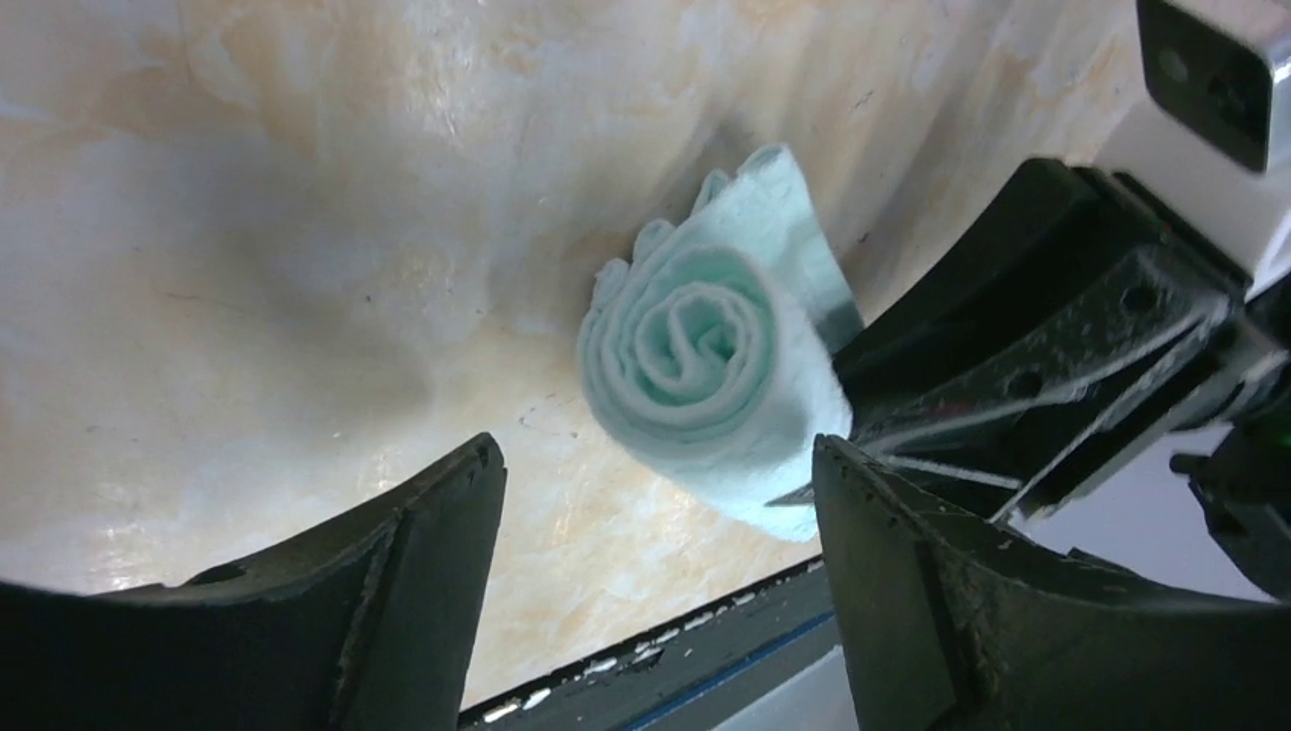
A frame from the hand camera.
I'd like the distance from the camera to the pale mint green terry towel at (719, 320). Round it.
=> The depth is 0.16 metres.
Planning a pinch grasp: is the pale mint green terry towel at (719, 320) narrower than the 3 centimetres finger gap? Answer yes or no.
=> No.
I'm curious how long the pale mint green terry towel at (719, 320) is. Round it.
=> It's about 0.09 metres long.
